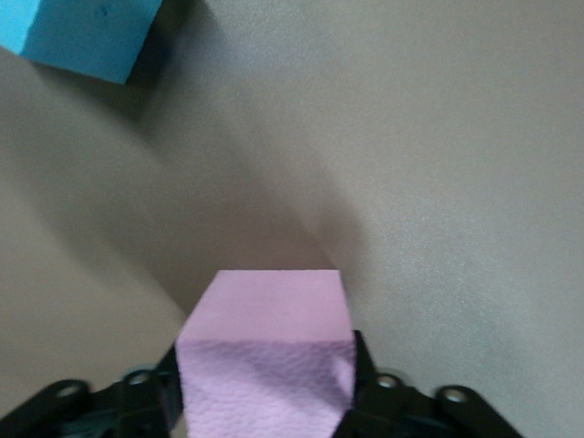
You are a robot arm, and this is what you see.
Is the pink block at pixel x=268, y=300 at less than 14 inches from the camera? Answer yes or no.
Yes
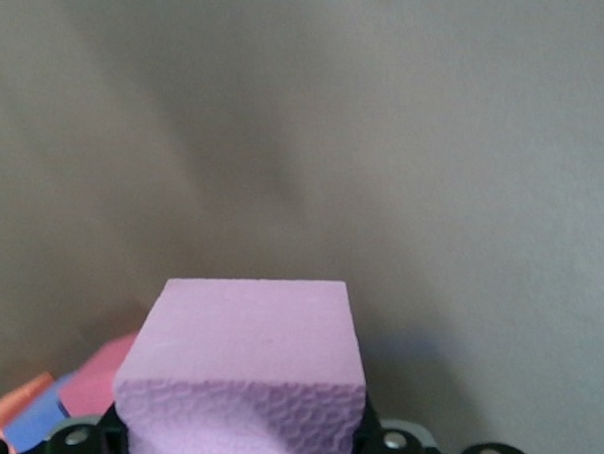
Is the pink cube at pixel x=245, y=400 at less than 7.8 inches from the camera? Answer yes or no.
Yes
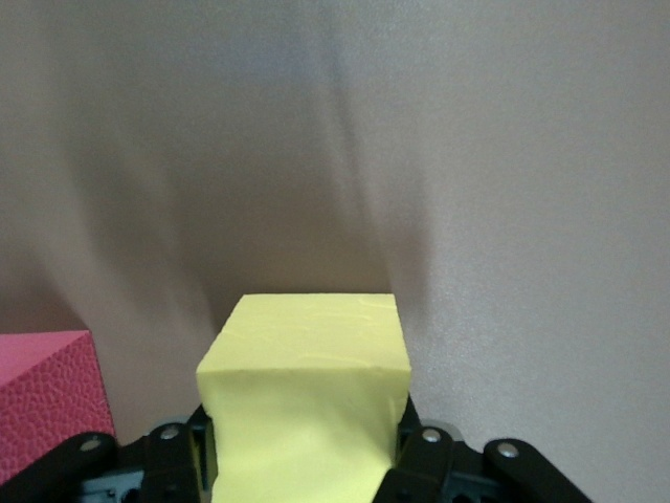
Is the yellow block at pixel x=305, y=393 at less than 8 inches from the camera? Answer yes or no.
Yes
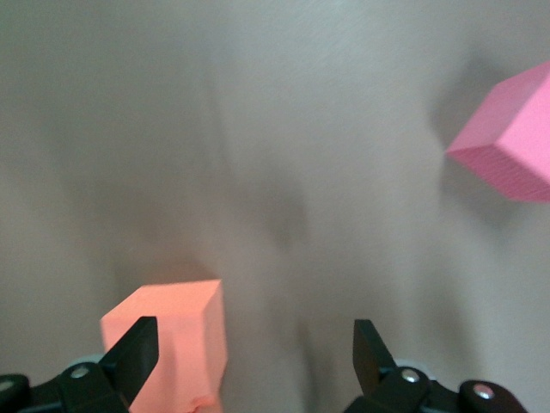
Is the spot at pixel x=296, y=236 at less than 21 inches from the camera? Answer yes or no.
Yes
